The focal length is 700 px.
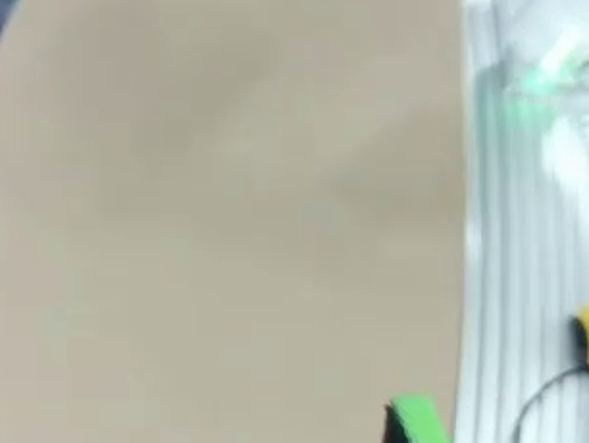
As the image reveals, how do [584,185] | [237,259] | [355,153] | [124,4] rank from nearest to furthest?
[237,259] < [355,153] < [124,4] < [584,185]

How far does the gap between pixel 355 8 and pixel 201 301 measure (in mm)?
461

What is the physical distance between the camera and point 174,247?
2.372ft

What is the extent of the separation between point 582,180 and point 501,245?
0.195 m

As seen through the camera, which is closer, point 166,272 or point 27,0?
point 166,272

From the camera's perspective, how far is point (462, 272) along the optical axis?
75.6 centimetres

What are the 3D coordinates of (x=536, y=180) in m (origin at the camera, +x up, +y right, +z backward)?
(0.061, 0.362, -1.002)

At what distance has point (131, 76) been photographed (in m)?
0.818

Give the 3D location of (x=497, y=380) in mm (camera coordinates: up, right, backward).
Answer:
(-199, 263, -856)

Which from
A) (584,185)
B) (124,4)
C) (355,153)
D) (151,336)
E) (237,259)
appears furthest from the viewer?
(584,185)

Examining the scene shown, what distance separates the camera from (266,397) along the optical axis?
66.6 centimetres

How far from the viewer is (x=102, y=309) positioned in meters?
0.683

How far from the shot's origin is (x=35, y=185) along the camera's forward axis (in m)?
0.734

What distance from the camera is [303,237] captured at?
750 millimetres

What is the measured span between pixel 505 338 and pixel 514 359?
31 millimetres

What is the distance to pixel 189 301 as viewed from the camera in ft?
2.293

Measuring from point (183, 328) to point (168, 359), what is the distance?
3.6 centimetres

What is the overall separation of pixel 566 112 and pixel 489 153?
17.7cm

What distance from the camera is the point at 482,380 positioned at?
2.802 ft

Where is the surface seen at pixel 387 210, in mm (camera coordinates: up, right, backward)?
(12, 105, -779)

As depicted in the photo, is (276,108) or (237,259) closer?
(237,259)

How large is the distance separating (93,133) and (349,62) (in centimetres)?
33.1

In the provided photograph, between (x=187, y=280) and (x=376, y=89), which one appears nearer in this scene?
(x=187, y=280)
